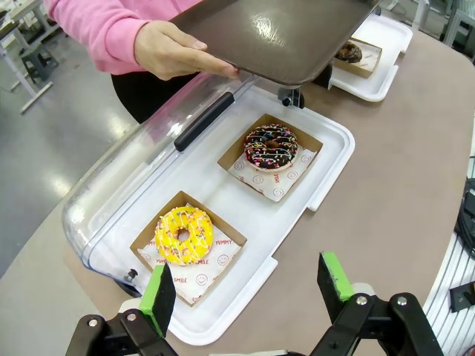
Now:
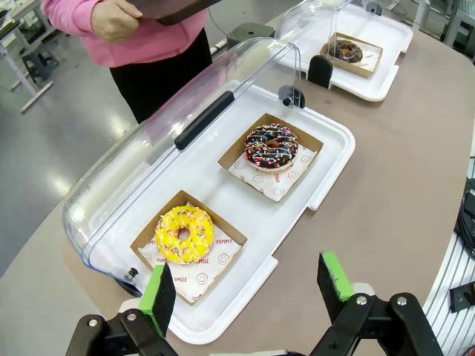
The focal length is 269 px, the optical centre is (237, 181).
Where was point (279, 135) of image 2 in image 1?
[278, 135]
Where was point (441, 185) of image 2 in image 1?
[441, 185]
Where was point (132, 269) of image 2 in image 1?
[132, 270]
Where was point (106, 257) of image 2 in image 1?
[106, 258]
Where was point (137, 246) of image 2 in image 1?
[137, 247]
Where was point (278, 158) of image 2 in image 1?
[278, 158]
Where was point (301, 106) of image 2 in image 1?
[301, 106]
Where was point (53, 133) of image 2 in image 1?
[53, 133]
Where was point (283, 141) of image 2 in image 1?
[283, 141]
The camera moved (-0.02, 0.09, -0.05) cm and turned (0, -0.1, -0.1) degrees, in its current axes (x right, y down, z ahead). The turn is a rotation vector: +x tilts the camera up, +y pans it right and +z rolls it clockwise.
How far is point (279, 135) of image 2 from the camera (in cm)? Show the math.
Match in image 1: (278, 135)
Lens distortion: small
Corrected for the turn = (278, 135) rotated by (0, 0.1, 0.1) degrees = (279, 135)
Disparity in x = 279 − 279 = 0 px, too small to triangulate
Depth ≈ 46.0 cm
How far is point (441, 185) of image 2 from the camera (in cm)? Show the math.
Match in image 1: (441, 185)
Lens distortion: too large to triangulate
Depth ≈ 42.3 cm
